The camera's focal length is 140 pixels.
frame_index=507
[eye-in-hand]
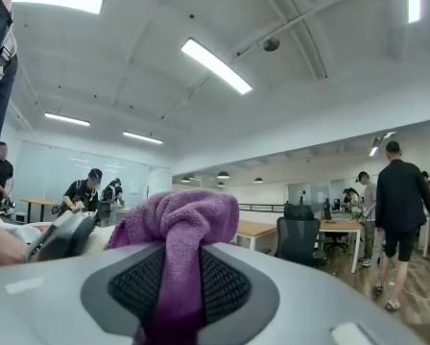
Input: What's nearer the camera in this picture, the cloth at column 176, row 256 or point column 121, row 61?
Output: the cloth at column 176, row 256
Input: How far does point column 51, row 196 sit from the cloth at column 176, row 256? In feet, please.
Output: 17.1 feet
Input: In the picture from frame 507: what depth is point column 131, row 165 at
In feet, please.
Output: 14.8 feet
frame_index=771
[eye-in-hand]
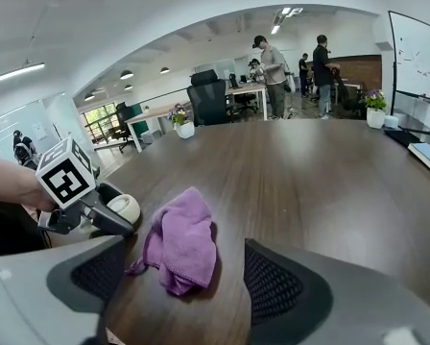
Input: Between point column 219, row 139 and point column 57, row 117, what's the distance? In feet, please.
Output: 18.8 feet
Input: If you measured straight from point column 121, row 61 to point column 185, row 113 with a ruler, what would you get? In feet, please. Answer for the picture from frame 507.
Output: 6.6 feet
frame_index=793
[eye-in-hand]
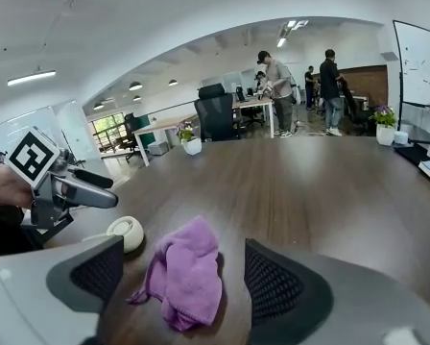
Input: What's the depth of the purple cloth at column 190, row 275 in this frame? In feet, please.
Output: 0.5 feet
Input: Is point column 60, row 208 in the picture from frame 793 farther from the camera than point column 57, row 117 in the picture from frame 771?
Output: no
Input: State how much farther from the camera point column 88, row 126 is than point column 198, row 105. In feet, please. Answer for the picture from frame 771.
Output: 6.6 feet
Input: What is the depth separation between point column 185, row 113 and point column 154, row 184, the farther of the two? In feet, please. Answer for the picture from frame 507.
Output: 4.5 feet
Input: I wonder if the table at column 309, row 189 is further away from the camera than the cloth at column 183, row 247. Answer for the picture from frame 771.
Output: yes
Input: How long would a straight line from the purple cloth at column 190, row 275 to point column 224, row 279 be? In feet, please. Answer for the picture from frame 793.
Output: 0.2 feet
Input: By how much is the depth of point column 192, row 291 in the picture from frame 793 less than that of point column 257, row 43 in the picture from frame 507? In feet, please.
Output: 5.6 feet
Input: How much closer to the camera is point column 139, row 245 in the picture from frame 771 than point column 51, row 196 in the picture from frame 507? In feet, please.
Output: 7.5 feet
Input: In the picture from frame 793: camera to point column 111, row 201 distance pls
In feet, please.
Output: 0.6 feet
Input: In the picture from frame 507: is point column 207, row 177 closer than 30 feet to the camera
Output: yes
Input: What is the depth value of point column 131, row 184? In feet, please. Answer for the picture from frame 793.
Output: 1.6 feet
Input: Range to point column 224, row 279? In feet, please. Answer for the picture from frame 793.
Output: 0.6 feet
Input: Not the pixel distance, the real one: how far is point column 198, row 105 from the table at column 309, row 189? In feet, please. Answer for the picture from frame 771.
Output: 6.1 feet
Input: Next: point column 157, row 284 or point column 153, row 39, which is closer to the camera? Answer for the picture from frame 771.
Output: point column 157, row 284
